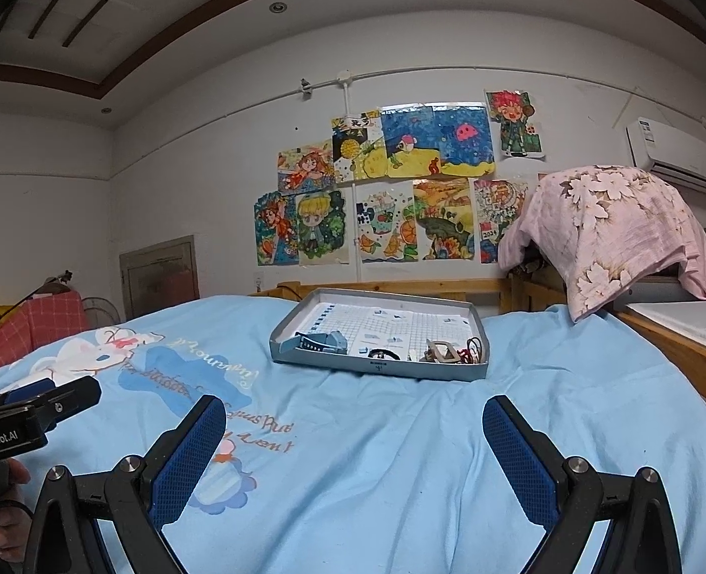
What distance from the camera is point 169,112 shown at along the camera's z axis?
5.536 feet

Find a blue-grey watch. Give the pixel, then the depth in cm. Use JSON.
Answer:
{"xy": [322, 343], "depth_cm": 45.8}

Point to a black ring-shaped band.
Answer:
(383, 354)

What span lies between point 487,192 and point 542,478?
54.29 inches

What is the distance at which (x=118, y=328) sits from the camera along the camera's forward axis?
20.81 inches

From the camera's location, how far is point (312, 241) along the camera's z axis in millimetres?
1483

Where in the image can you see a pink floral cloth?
(614, 229)

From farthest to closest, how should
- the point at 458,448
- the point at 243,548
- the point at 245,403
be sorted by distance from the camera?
the point at 245,403 → the point at 458,448 → the point at 243,548

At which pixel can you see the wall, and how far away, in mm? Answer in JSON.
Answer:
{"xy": [428, 63], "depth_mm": 1216}

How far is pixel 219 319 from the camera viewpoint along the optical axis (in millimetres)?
576

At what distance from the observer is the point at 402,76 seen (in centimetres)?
126.4

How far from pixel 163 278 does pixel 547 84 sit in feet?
8.435

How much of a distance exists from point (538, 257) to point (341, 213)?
0.889 metres

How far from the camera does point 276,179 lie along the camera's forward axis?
4.923 ft

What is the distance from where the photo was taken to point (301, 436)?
285mm

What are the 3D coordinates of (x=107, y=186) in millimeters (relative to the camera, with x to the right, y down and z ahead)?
(-2151, -945, 1963)

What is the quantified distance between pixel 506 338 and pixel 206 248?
65.75 inches

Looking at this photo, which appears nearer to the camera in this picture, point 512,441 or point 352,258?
point 512,441

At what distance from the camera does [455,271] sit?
1316 millimetres

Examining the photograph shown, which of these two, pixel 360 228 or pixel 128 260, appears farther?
pixel 128 260

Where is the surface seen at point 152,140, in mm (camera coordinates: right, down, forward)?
(-1493, -1137, 1753)

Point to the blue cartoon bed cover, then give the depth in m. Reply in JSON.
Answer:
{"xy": [399, 473], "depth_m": 0.222}
